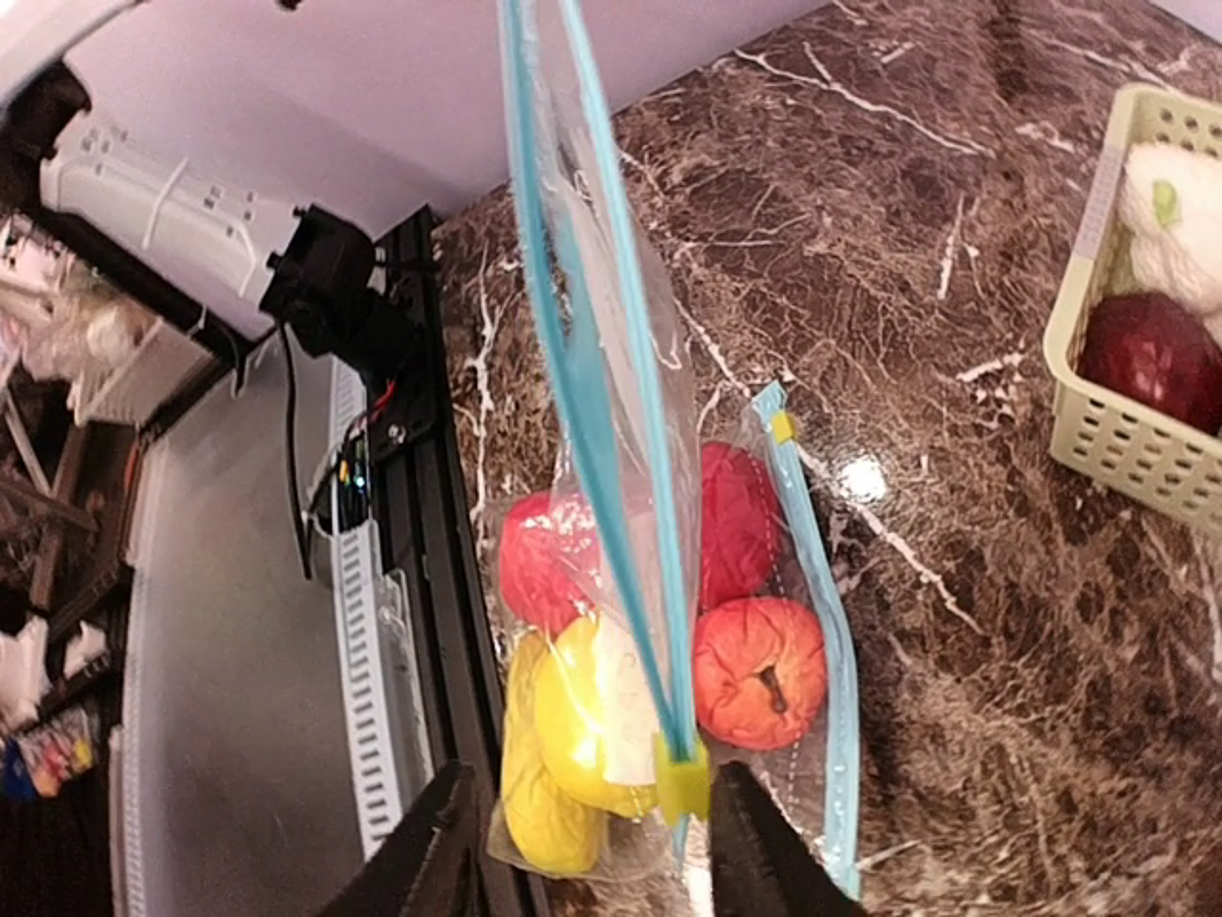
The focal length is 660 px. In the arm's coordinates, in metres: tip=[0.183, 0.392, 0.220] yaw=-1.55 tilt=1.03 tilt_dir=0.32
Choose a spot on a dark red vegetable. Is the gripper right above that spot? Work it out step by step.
Dark red vegetable: at (1148, 352)
Going straight down, the gripper lands at: (811, 784)
Gap right in the image ≈ 0.179 m
Gap up in the image ≈ 0.130 m
Image right, in the arm's axes = (cos(yaw), sin(yaw)) = (cos(-1.55), sin(-1.55)) = (0.021, -1.000)
Image up, in the arm's axes = (-sin(yaw), cos(yaw)) = (1.000, 0.021)
Move = gap right * image right + gap up * image up = 0.179 * (0.021, -1.000) + 0.130 * (1.000, 0.021) = (0.134, -0.176) m
Target = tip + move = (0.183, 0.392) + (0.134, -0.176) = (0.317, 0.216) m
Distance to move = sqrt(0.134^2 + (-0.176)^2) = 0.221 m
Lined up (within 0.02 m)? 0.221 >= 0.02, so no
